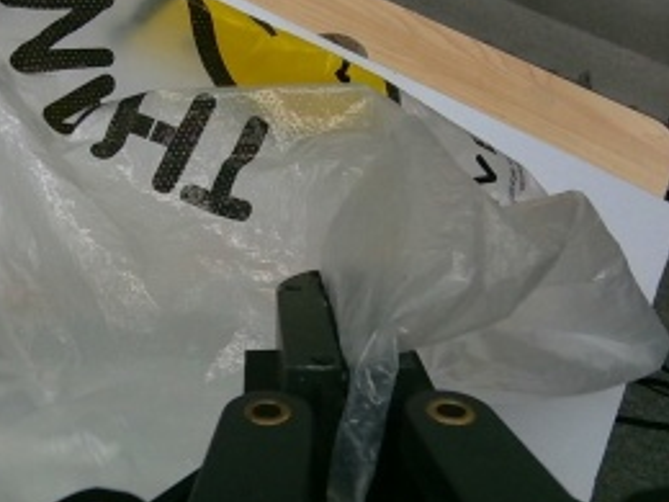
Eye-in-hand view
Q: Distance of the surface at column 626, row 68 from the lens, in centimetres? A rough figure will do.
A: about 143 cm
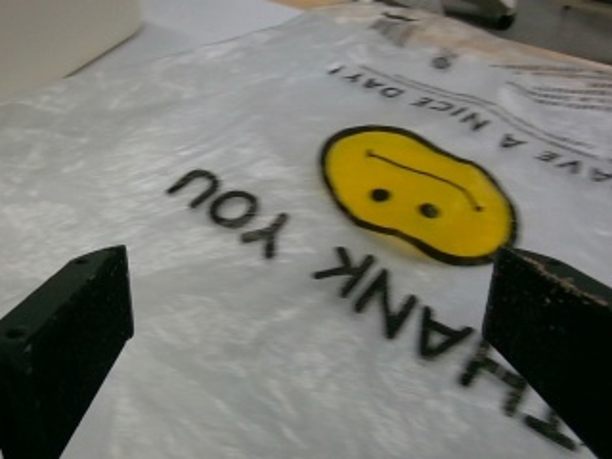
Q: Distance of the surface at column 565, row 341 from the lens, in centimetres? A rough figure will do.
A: about 8 cm
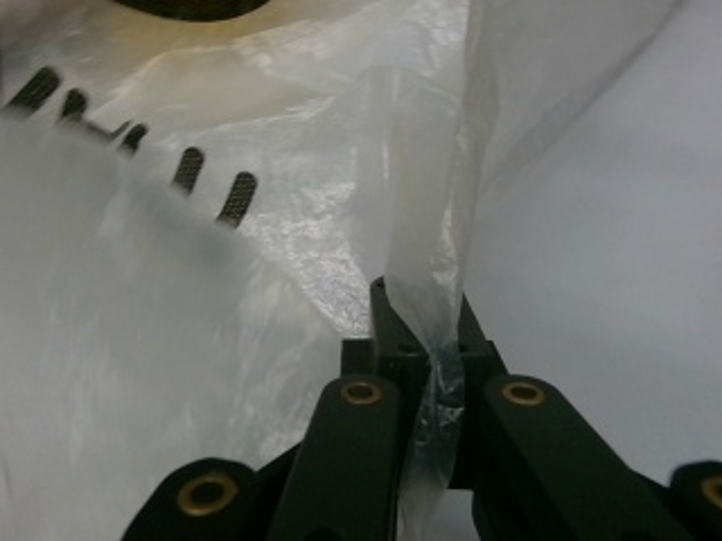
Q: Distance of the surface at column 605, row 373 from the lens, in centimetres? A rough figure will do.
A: about 12 cm
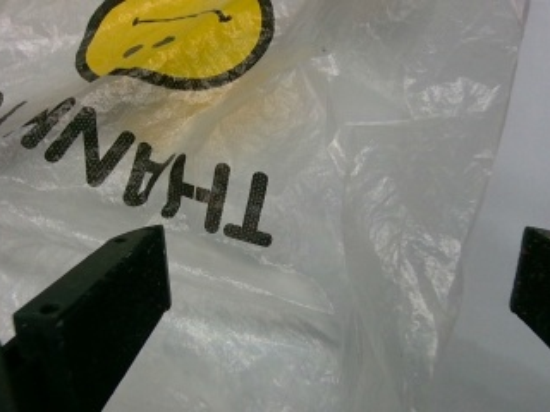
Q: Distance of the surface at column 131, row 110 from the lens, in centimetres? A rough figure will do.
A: about 17 cm
